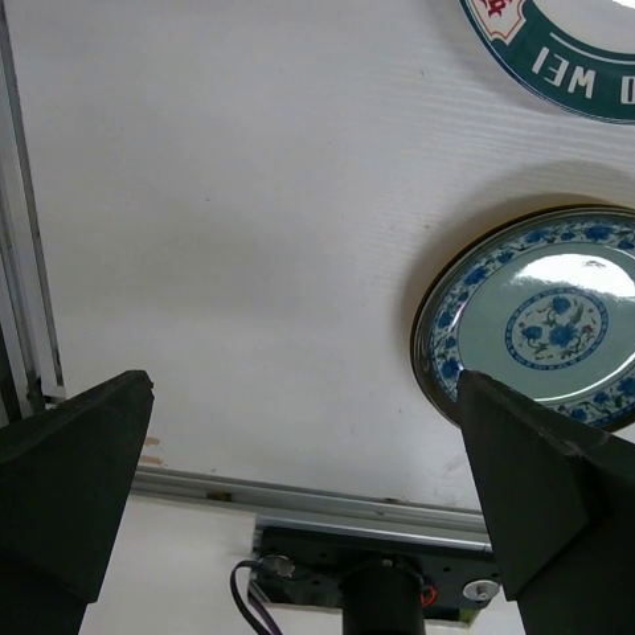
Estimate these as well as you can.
[request] In 3D, how far are the fingertips from the round teal patterned plate near (585, 307)?
a. 410 millimeters
b. 189 millimeters
c. 87 millimeters
[reply] b
